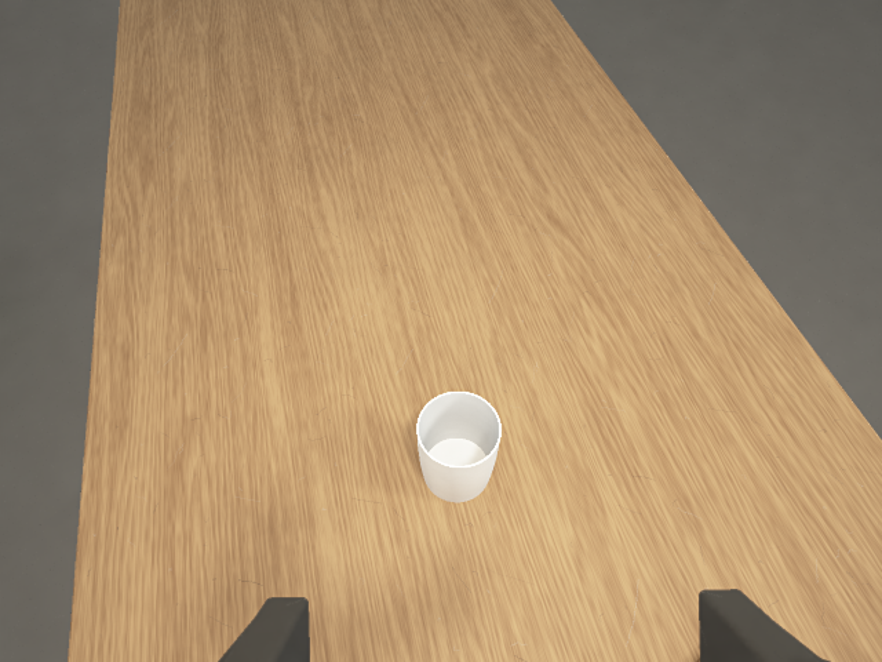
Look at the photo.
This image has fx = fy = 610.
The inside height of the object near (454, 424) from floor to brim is 7.7 centimeters.
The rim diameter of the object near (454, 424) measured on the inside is 6.3 centimeters.
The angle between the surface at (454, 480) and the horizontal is 89°.
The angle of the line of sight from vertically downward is 36°.
